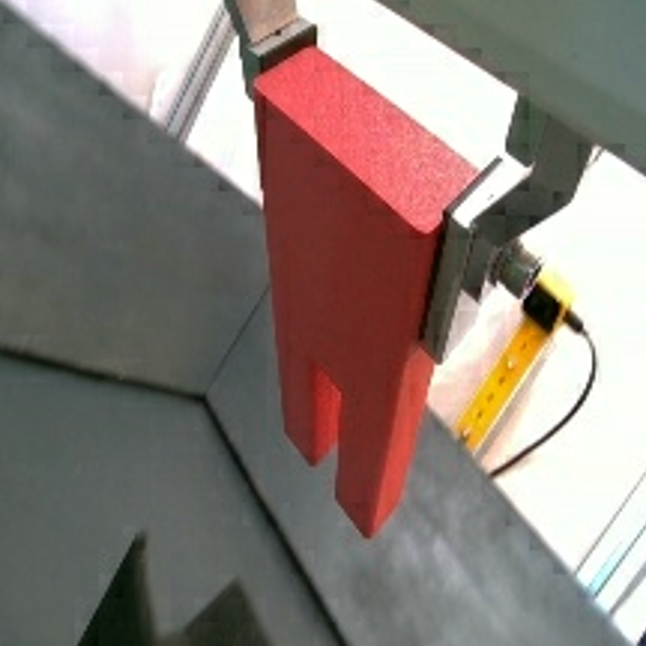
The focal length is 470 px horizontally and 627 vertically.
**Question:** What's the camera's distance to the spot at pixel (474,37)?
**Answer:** Looks like 4.0 in.

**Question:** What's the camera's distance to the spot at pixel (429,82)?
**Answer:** Looks like 28.5 in.

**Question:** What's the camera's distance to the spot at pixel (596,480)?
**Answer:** Looks like 20.3 in.

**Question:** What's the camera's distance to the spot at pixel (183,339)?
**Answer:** Looks like 19.8 in.

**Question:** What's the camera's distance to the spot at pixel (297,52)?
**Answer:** Looks like 7.4 in.

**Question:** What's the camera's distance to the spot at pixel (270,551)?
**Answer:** Looks like 16.7 in.

